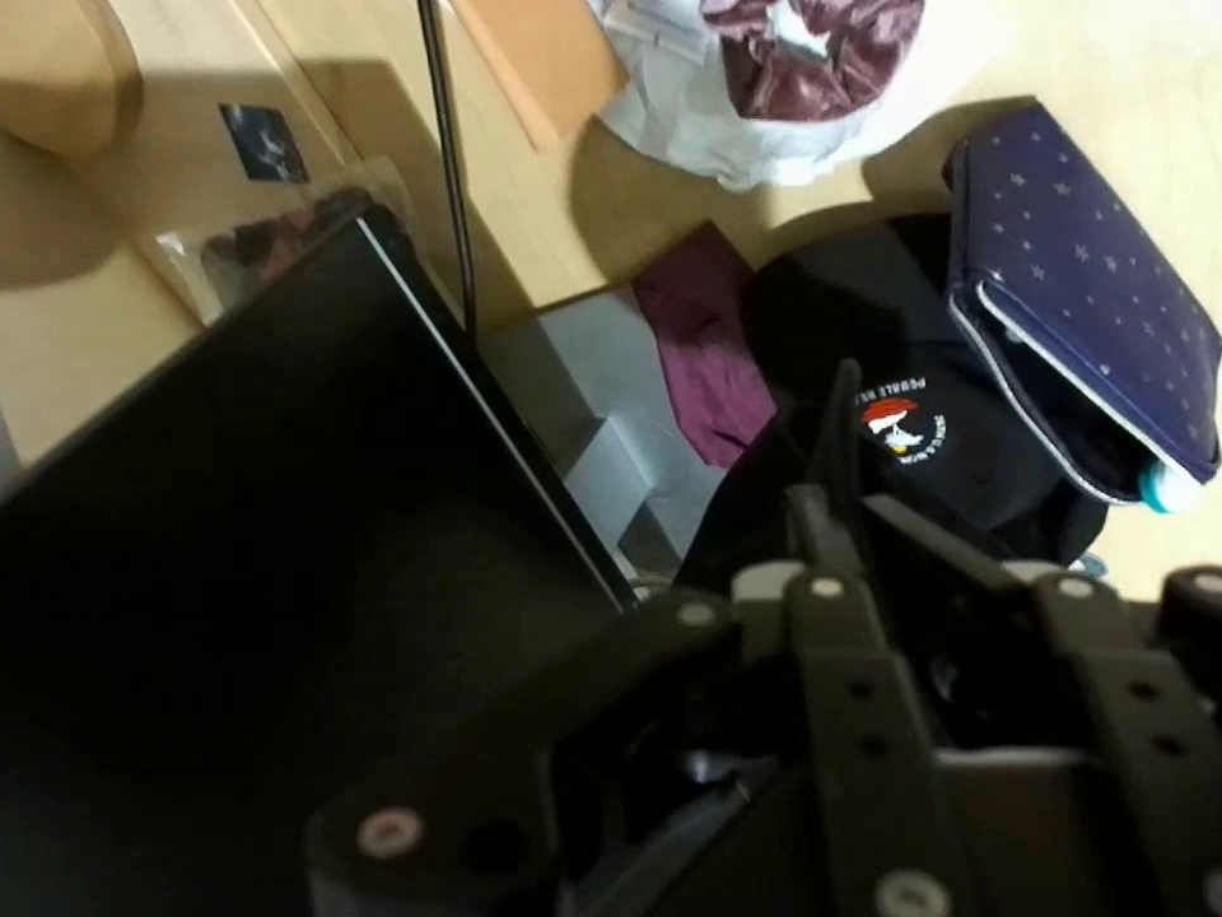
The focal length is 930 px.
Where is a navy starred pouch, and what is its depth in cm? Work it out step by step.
Pixel: (1076, 279)
Opposite edges: (956, 147), (1201, 485)
Size in the image = √((1201 − 956)² + (485 − 147)²) = 417 px
True size ≈ 19.0 cm
Depth = focal length × true size ÷ size in the image = 930 × 19.0 ÷ 417 = 42.4 cm
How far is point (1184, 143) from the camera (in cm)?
43.8
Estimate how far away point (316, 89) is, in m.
0.576
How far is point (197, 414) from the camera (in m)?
0.338
